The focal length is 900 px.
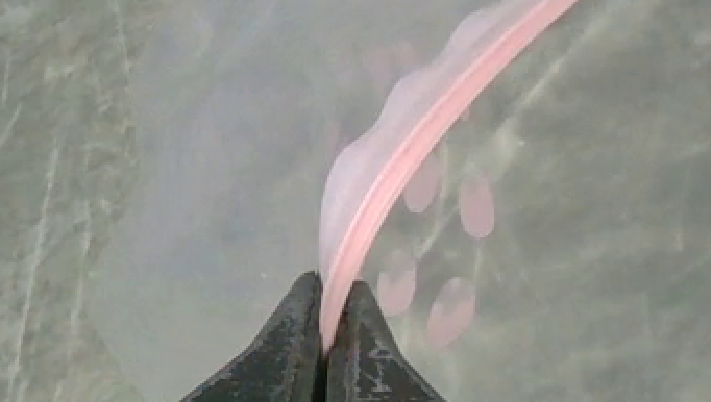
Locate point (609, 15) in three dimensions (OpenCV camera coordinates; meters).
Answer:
(0.105, -0.077, 0.368)

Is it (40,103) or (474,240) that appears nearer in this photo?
(474,240)

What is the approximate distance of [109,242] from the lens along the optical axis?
0.49 metres

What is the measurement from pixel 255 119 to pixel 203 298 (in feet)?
0.31

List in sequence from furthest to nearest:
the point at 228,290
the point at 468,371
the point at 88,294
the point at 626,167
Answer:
the point at 88,294
the point at 228,290
the point at 468,371
the point at 626,167

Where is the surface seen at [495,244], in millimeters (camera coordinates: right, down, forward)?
(60, 19, 388)

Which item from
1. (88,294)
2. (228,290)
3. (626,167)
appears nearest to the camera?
(626,167)

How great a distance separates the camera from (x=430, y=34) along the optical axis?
0.40m

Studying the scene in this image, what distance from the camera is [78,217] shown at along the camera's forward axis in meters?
0.50

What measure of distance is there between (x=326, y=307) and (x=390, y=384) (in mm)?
30

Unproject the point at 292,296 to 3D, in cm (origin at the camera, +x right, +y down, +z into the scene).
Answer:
(-0.9, 1.4, 13.2)

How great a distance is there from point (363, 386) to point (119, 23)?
43.4 centimetres

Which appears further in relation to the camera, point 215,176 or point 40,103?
point 40,103

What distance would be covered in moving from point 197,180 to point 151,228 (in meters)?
0.04

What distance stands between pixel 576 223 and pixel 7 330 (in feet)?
1.10

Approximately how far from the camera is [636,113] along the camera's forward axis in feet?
1.19

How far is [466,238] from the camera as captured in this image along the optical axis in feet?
1.29

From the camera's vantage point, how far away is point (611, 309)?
14.31 inches

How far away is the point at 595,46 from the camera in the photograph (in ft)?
1.22

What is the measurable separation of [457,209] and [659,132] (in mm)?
92

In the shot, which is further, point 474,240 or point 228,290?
point 228,290

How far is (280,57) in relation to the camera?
44.3 cm

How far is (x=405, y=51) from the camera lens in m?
0.41
